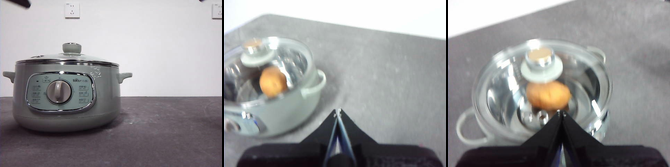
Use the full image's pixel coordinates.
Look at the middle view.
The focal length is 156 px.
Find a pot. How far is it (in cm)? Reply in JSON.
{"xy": [289, 108], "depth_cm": 32.4}
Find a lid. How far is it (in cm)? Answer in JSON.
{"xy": [298, 57], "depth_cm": 42.9}
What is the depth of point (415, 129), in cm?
38.3
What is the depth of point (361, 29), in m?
0.76
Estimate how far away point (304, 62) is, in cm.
41.1
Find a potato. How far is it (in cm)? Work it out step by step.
Position in the image: (273, 81)
Opposite edges: (260, 87), (284, 75)
Size in the image = sqrt((284 - 260)**2 + (87 - 75)**2) = 27 px
Real size ~ 6.4 cm
Distance from the camera = focal length * real size / size in the image = 156 * 6.4 / 27 = 37.0 cm
